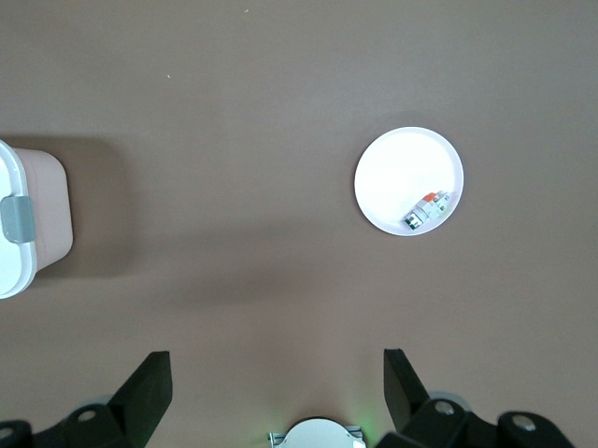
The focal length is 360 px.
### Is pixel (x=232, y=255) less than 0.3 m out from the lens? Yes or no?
no

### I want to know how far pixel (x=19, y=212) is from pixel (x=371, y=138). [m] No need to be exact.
0.54 m

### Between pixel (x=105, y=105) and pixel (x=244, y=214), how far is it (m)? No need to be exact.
0.30 m

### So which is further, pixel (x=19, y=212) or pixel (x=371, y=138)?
pixel (x=371, y=138)

